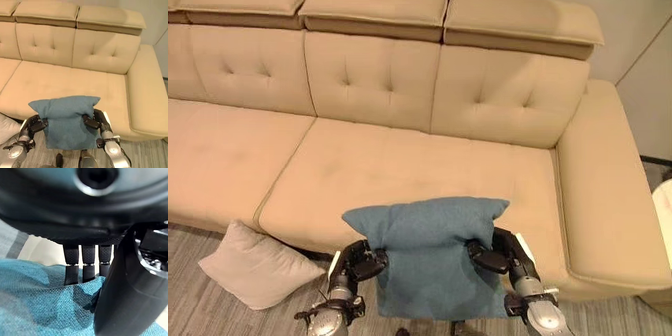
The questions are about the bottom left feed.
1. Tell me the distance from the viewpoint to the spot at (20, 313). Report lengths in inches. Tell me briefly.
The range from the camera to the spot at (20, 313) is 4.3 in.
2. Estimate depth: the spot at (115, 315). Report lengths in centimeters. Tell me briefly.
The distance between the lens and the spot at (115, 315) is 7.5 cm.
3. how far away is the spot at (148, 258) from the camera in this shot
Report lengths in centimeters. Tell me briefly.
Looking through the camera, the spot at (148, 258) is about 6.1 cm away.
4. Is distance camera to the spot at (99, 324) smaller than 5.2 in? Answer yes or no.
yes
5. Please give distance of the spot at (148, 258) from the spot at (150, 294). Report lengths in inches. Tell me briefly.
As the crow flies, the spot at (148, 258) to the spot at (150, 294) is 0.8 in.
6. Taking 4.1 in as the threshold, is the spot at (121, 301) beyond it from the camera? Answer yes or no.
no
